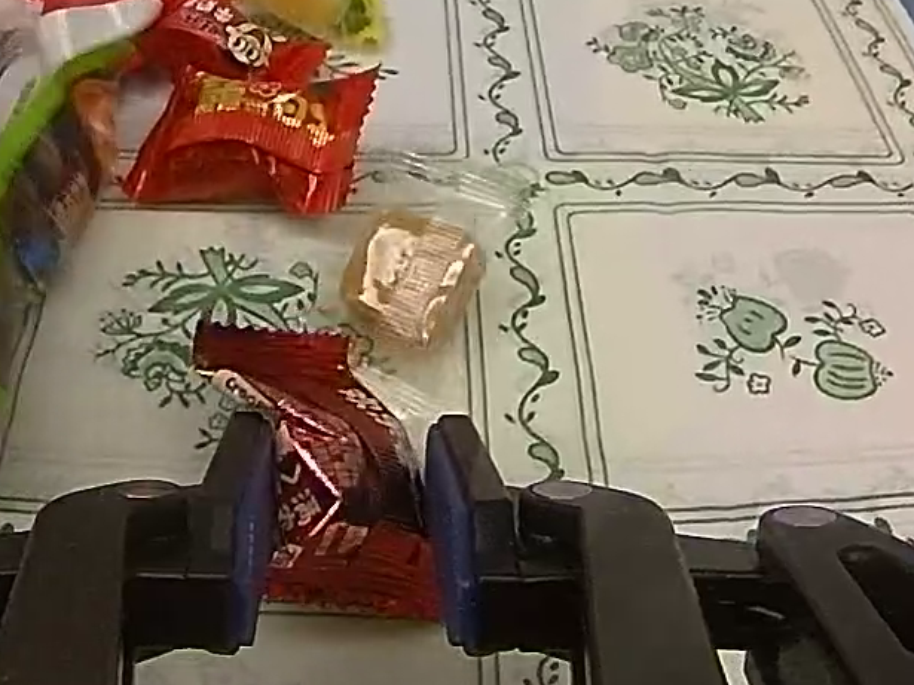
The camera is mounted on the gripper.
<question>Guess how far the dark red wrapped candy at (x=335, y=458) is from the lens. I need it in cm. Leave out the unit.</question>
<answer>14</answer>
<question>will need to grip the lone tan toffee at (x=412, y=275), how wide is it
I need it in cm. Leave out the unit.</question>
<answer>2</answer>
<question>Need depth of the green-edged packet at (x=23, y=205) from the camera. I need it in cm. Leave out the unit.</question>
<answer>20</answer>
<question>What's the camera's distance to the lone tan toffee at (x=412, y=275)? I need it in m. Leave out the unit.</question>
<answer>0.20</answer>
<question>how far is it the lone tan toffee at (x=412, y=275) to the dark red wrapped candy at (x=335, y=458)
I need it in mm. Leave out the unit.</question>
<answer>68</answer>
